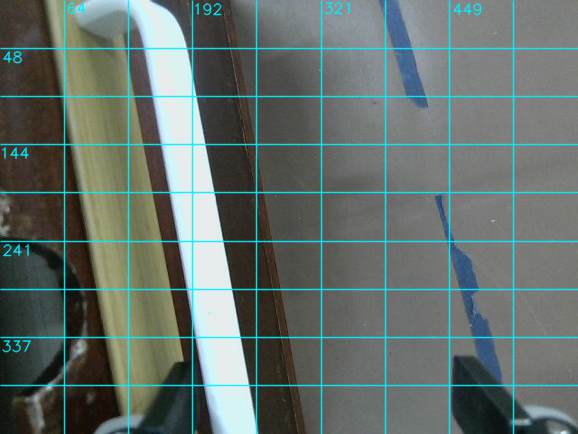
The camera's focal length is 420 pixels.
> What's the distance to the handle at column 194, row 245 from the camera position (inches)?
Its depth is about 4.7 in.
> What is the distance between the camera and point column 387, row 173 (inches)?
The depth is 10.1 in.
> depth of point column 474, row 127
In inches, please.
Close to 9.3 in.
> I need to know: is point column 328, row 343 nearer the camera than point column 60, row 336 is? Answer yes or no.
no
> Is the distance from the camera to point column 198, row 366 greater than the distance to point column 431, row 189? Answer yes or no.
no
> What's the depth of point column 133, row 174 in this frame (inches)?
It's roughly 5.6 in from the lens.
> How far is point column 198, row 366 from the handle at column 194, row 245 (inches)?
It comes to 2.2 in.
